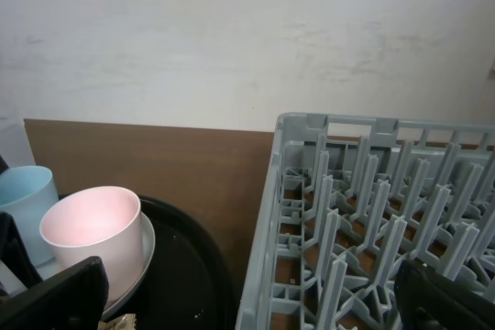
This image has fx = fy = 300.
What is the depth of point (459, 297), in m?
0.068
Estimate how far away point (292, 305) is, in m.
0.253
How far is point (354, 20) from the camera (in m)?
0.508
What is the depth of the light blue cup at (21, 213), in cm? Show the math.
True size: about 10.3 cm
Endpoints: (8, 169), (37, 264)
Size in the image = sqrt((37 - 8)^2 + (264 - 169)^2) = 99 px
Depth = focal length * true size / size in the image = 300 * 10.3 / 99 = 31.2 cm
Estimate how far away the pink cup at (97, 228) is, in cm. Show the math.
True size: about 9.0 cm
Endpoints: (59, 200), (142, 262)
Size in the image = sqrt((142 - 59)^2 + (262 - 200)^2) = 104 px
Depth = focal length * true size / size in the image = 300 * 9.0 / 104 = 26.0 cm
